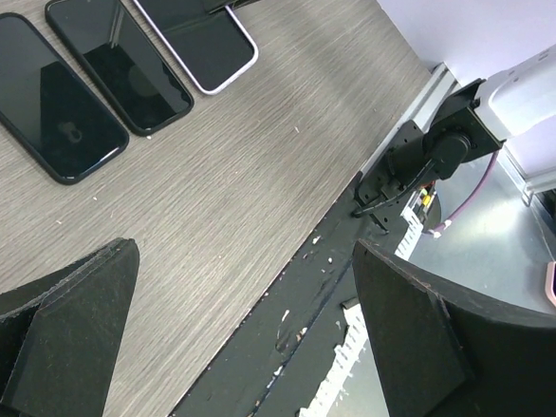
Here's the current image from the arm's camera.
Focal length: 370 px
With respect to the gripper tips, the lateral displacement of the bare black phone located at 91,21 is 149 mm left.
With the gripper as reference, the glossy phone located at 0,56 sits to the left.
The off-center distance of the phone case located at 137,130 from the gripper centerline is 103 mm left.
